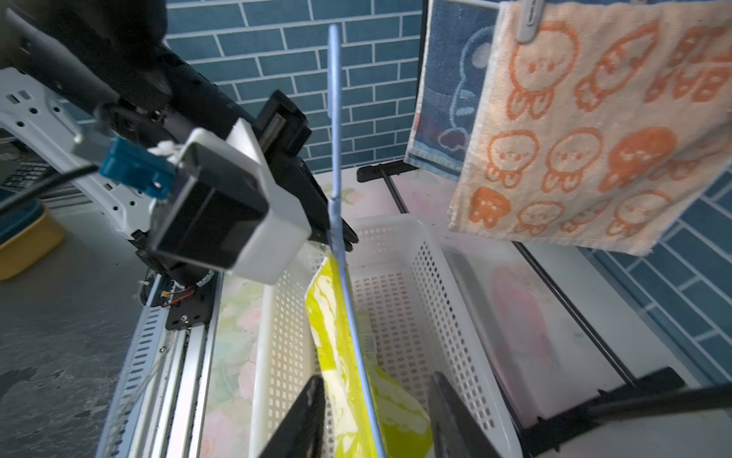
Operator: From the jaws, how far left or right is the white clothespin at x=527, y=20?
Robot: right: 0.112 m
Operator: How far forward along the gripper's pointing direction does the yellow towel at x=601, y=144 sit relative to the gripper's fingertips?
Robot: ~0.202 m
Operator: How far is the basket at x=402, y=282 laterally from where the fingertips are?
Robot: right: 0.058 m
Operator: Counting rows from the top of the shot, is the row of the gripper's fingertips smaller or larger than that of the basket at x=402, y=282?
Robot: larger
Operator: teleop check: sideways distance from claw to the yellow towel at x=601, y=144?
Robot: right: 0.224 m
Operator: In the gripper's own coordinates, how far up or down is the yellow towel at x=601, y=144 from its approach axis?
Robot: up: 0.052 m
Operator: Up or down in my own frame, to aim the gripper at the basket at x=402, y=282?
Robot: down
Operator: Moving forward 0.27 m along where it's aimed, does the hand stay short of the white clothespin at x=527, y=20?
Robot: no
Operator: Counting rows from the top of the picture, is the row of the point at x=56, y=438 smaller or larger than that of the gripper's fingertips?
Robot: larger
